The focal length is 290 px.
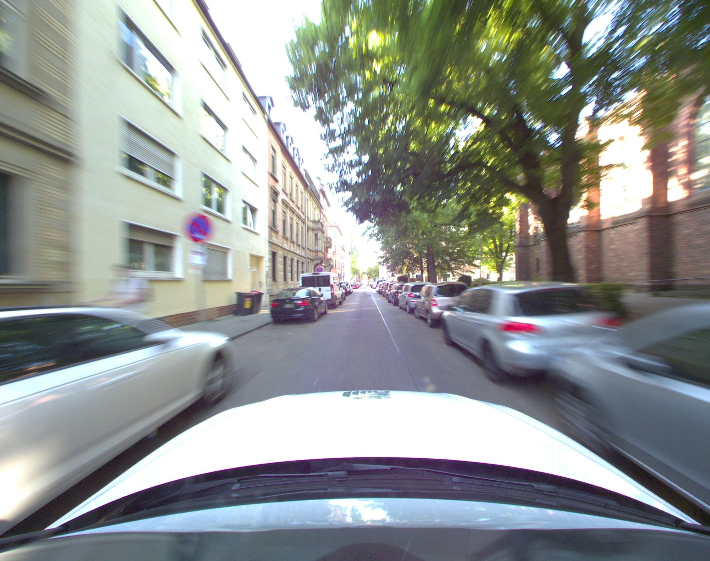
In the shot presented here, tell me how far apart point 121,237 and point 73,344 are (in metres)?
6.82

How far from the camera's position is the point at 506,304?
4.29 metres

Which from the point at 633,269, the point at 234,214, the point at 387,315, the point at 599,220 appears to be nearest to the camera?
the point at 387,315

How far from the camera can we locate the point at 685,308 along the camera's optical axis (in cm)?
179

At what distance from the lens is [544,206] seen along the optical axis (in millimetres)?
10529

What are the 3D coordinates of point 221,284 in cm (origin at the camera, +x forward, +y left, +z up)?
(1270, 575, -19)

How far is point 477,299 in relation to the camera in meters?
5.18

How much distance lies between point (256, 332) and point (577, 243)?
88.8 ft

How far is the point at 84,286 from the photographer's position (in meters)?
6.59

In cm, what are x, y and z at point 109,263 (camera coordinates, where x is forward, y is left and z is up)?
(722, 596, 40)

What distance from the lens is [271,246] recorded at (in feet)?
64.1

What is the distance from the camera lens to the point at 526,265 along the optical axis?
31.4 metres

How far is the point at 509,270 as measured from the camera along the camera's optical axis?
160ft

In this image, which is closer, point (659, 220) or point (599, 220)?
point (659, 220)

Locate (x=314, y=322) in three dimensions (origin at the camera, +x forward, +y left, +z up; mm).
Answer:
(11398, 1565, -1611)

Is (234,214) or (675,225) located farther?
(675,225)

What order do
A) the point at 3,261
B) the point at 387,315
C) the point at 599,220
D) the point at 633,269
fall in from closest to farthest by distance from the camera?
the point at 3,261
the point at 387,315
the point at 633,269
the point at 599,220

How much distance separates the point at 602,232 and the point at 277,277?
24.6 metres

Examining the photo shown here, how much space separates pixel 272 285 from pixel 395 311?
9.14 m

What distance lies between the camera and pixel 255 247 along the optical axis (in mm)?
16701

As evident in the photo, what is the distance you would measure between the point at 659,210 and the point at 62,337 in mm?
25489

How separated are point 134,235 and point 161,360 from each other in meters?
7.17

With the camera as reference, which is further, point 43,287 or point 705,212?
point 705,212
